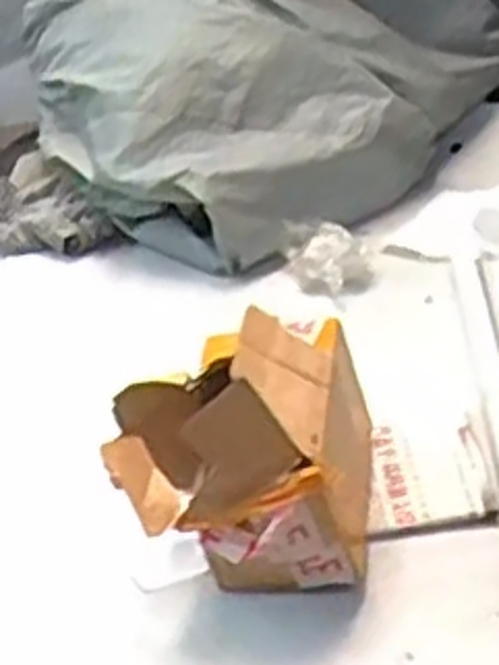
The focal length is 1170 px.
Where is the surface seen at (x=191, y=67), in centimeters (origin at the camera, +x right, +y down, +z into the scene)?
(-7.2, -32.8, 146.5)

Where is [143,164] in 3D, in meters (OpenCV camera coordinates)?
(-0.126, -0.198, 1.394)

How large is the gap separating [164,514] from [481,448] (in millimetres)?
316

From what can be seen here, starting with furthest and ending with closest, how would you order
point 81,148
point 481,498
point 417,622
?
point 81,148
point 481,498
point 417,622

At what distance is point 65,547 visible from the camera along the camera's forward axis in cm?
104.3

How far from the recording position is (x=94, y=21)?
1.530m

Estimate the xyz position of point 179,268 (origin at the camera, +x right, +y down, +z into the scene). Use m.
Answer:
(-0.086, -0.078, 1.428)

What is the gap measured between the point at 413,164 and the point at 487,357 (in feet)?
1.445

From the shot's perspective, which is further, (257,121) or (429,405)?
(257,121)

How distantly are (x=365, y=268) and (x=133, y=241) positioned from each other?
0.332 metres

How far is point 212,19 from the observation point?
1.476 metres

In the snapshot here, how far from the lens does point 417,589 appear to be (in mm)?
946

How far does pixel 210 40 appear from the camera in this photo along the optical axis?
1.465m

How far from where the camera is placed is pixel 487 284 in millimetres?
1268

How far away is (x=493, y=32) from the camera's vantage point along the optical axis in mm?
1654

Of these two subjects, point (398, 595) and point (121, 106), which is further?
point (121, 106)

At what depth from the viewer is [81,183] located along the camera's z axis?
1.532 m

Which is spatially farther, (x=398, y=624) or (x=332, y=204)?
(x=332, y=204)

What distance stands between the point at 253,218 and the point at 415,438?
1.266 ft

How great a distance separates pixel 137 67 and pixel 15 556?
2.277 feet

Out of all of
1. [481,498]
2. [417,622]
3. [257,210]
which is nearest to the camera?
[417,622]

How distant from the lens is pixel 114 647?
0.928m

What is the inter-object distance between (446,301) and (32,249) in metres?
0.602
